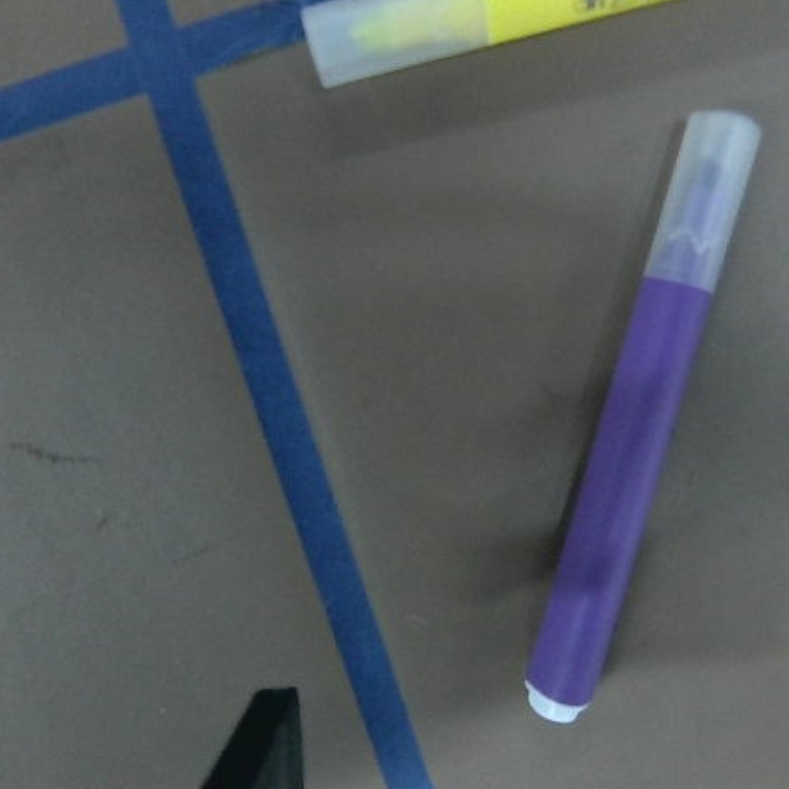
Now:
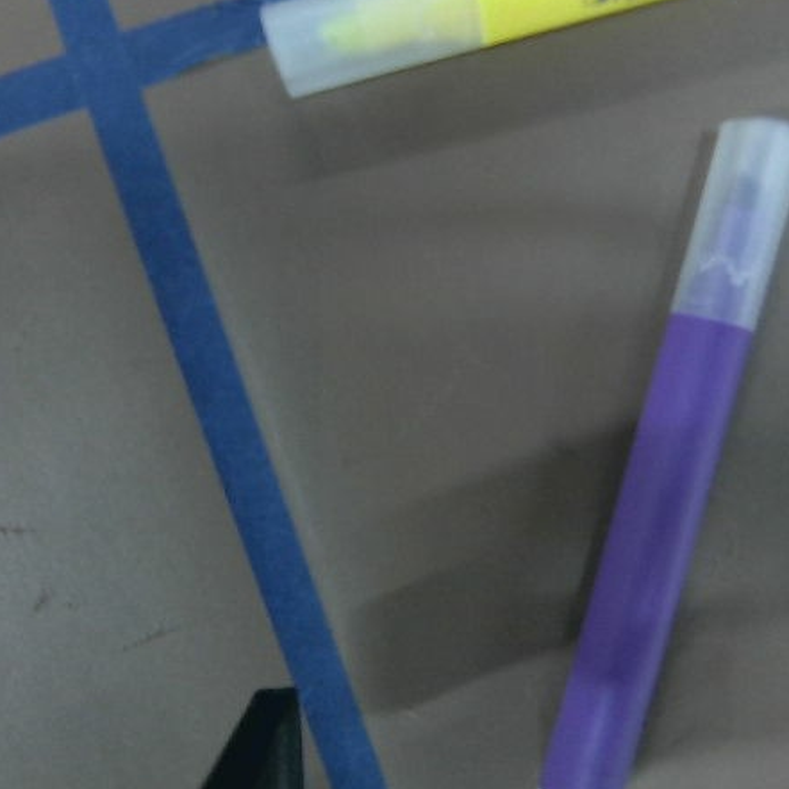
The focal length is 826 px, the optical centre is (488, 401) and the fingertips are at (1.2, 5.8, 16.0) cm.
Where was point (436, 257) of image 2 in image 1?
[446, 226]
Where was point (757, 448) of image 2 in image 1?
[714, 393]
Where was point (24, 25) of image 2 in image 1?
[92, 19]
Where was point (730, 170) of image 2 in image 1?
[696, 155]
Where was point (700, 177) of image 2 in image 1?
[671, 160]
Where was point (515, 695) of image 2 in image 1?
[506, 603]
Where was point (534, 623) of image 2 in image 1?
[523, 543]
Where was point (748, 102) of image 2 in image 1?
[713, 96]
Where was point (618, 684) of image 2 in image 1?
[594, 589]
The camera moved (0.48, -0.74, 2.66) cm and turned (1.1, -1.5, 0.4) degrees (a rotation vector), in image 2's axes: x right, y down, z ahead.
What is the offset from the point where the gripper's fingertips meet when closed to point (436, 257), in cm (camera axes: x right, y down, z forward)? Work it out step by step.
In image 1: (446, 226)
Lens distortion: small
Corrected for the turn = (446, 226) rotated by (-1.1, 1.5, -0.4) degrees = (467, 243)
Disparity in x = 467 − 436 = 31 px
Pixels from centre = 467 − 488 = -21 px
Depth = (focal length × move right − pixels from centre × move ahead) ÷ disparity = (826 × 0.48 − (-21) × 2.66) ÷ 31 = (396.48 − (-55.86)) ÷ 31 = 452.34 ÷ 31 = 14.6 cm
Right of the camera = (x − centre x) × depth ÷ focal length = (436 − 488) × 14.6 ÷ 826 = -0.9 cm
Down from the camera = (y − centre y) × depth ÷ focal length = (257 − 401) × 14.6 ÷ 826 = -2.5 cm
From the fingertips = (right, down, depth) − fingertips = (-0.9, -2.5, 14.6) − (1.2, 5.8, 16.0) = (-2.1, -8.3, -1.4) cm
Between the fingers? no
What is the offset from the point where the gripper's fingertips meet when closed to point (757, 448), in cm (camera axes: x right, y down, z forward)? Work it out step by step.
In image 1: (714, 393)
Lens distortion: small
Corrected for the turn = (714, 393) rotated by (-1.1, 1.5, -0.4) degrees = (737, 407)
Disparity in y = 407 − 448 = -41 px
Pixels from centre = 407 − 401 = 6 px
Depth = (focal length × move down − pixels from centre × move ahead) ÷ disparity = (826 × (-0.74) − 6 × 2.66) ÷ (-41) = (-611.24 − 15.96) ÷ (-41) = -627.2 ÷ (-41) = 15.3 cm
Right of the camera = (x − centre x) × depth ÷ focal length = (757 − 488) × 15.3 ÷ 826 = 5.0 cm
Down from the camera = (y − centre y) × depth ÷ focal length = (448 − 401) × 15.3 ÷ 826 = 0.9 cm
From the fingertips = (right, down, depth) − fingertips = (5.0, 0.9, 15.3) − (1.2, 5.8, 16.0) = (3.8, -4.9, -0.7) cm
Between the fingers? no
